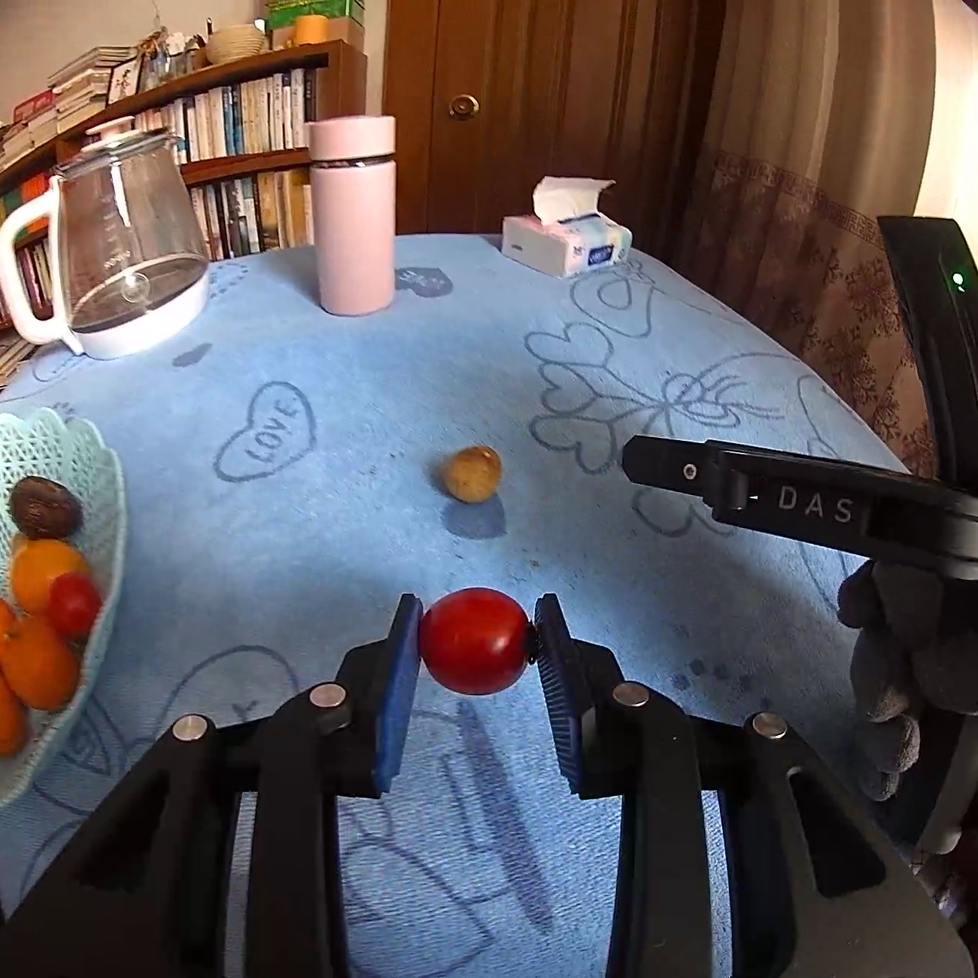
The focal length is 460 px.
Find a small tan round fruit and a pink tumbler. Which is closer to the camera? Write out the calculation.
Small tan round fruit: pixel (474, 474), depth ≈ 20.8 cm
Pink tumbler: pixel (354, 220), depth ≈ 28.8 cm
Depths: 20.8 < 28.8
Closer to the camera: small tan round fruit
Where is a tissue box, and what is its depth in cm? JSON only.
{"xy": [567, 238], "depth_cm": 40.2}
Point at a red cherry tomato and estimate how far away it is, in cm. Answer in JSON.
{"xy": [474, 640], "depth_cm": 10.4}
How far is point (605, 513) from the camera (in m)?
0.22
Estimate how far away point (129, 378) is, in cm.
26.4
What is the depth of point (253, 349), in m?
0.29
